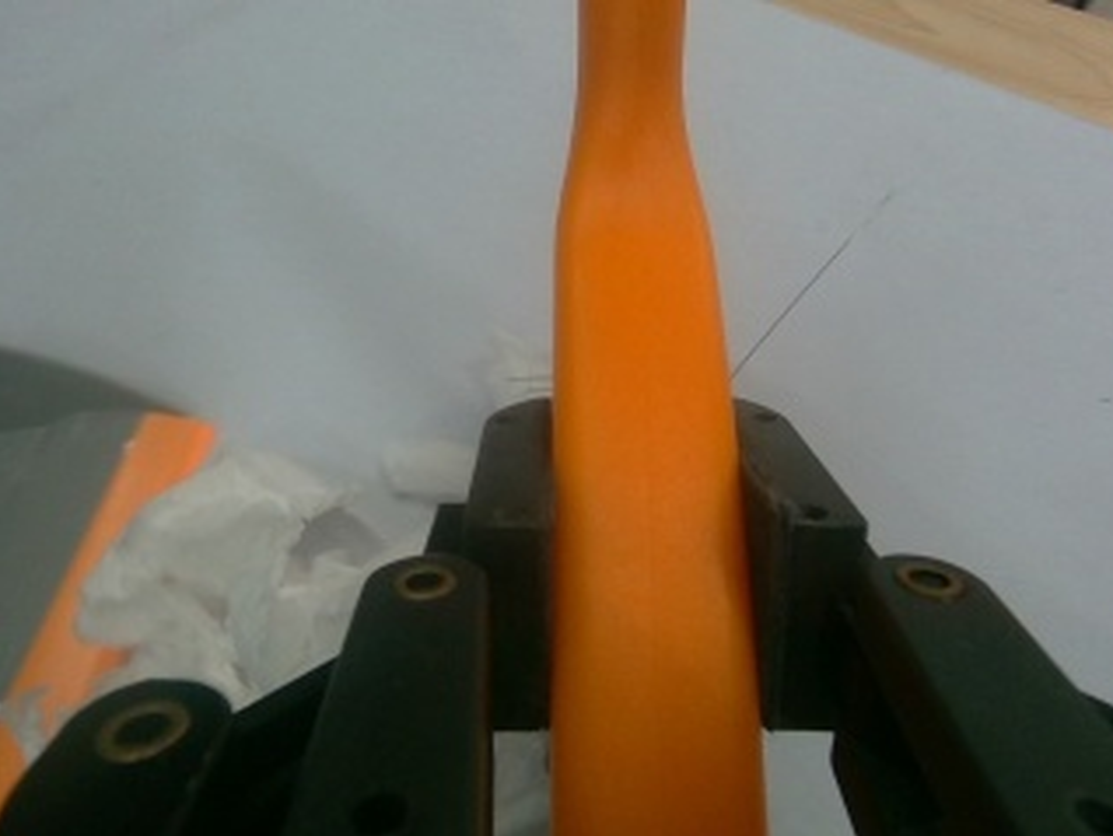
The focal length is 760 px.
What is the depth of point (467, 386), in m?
0.192
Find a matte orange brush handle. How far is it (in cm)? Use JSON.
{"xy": [659, 774], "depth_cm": 7.4}
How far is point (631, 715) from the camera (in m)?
0.076
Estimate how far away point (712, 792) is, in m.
0.073
